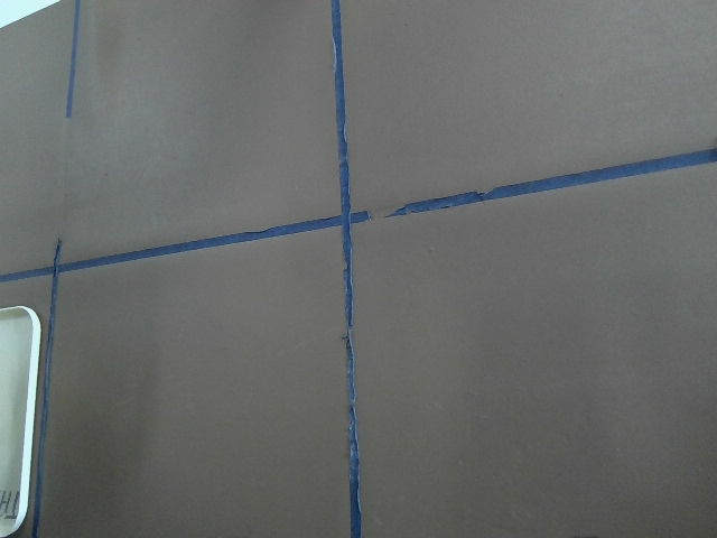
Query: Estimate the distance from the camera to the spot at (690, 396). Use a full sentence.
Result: The distance from the camera to the spot at (690, 396) is 14.2 inches.
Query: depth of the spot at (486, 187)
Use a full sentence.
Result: The z-distance from the camera to the spot at (486, 187) is 17.5 inches.
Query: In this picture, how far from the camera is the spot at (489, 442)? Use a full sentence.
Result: The camera's distance to the spot at (489, 442) comes out to 16.1 inches.
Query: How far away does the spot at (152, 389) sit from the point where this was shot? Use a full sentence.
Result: Looking through the camera, the spot at (152, 389) is about 21.7 inches away.
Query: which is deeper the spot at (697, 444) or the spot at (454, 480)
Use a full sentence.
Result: Between the spot at (697, 444) and the spot at (454, 480), the greater distance from the camera belongs to the spot at (454, 480).
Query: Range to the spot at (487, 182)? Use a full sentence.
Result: The z-distance from the camera to the spot at (487, 182) is 17.5 inches.
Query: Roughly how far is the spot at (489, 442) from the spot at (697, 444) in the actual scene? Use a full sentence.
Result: The spot at (697, 444) lies at a distance from the spot at (489, 442) of about 5.6 inches.
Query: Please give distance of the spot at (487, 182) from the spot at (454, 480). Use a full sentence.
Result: The spot at (487, 182) and the spot at (454, 480) are 9.8 inches apart.
